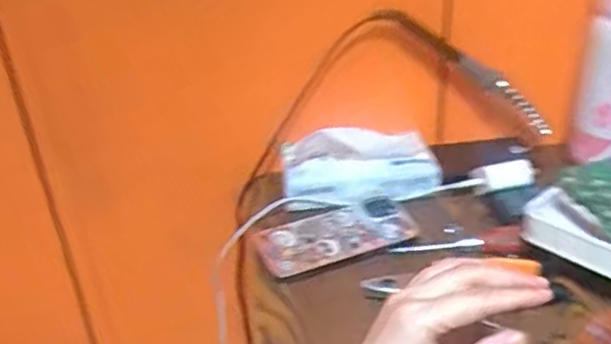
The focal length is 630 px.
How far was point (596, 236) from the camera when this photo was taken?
47.0cm

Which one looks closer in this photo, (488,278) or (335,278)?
(488,278)

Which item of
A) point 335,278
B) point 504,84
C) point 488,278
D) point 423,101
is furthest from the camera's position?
point 423,101

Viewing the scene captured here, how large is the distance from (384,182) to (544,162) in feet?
0.620

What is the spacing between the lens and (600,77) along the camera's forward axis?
58.9 centimetres

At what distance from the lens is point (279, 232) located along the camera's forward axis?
586 millimetres

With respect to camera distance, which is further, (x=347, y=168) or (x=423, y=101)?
(x=423, y=101)

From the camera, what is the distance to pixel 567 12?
685 millimetres

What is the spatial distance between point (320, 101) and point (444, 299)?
34.5 centimetres

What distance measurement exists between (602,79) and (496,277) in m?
0.326

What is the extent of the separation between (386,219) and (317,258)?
8.0 centimetres

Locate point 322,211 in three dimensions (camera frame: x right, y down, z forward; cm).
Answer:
(1.6, 3.9, 61.7)

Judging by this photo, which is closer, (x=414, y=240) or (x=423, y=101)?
(x=414, y=240)

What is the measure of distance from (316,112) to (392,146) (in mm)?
95

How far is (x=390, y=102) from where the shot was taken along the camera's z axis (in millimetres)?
717

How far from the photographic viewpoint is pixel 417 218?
624 mm

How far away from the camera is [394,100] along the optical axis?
714mm

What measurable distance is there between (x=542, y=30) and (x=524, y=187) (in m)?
0.190

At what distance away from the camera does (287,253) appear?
566mm

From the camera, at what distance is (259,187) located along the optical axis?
27.68 inches

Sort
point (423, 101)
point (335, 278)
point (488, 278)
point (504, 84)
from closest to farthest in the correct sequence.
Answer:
point (488, 278)
point (335, 278)
point (504, 84)
point (423, 101)

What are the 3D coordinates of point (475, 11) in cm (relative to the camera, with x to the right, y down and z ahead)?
(17.1, -16.1, 63.4)

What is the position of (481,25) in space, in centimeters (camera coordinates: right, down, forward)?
(18.0, -15.0, 64.8)
